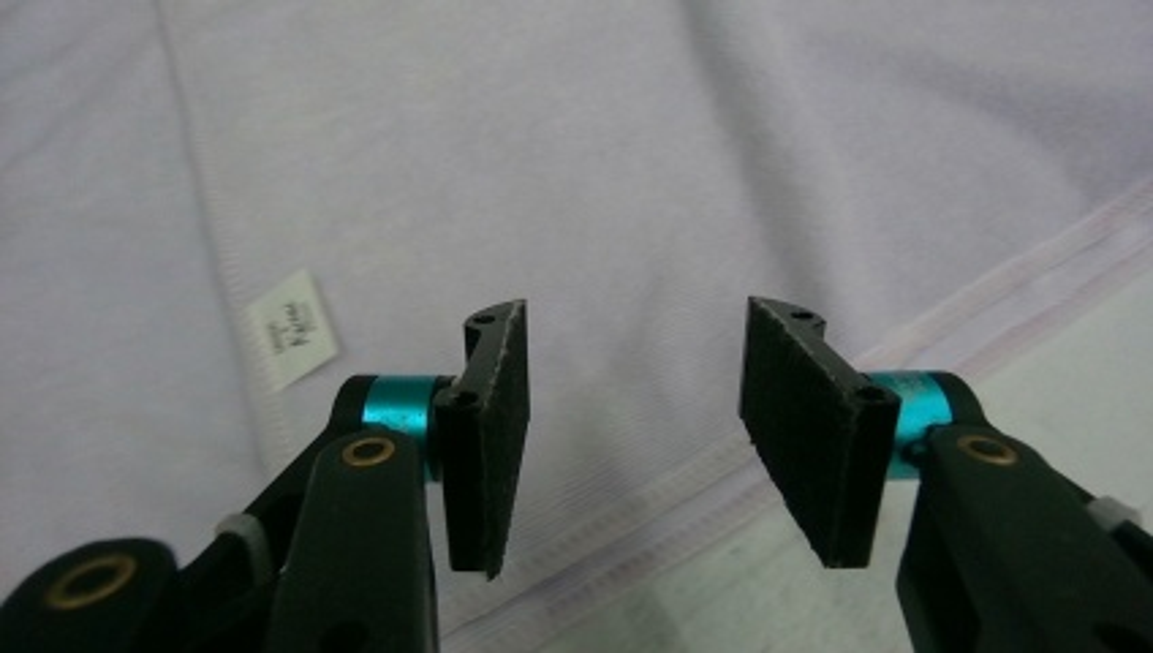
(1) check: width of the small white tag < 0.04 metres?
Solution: Yes.
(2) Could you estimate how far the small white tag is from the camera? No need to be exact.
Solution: 0.16 metres or so.
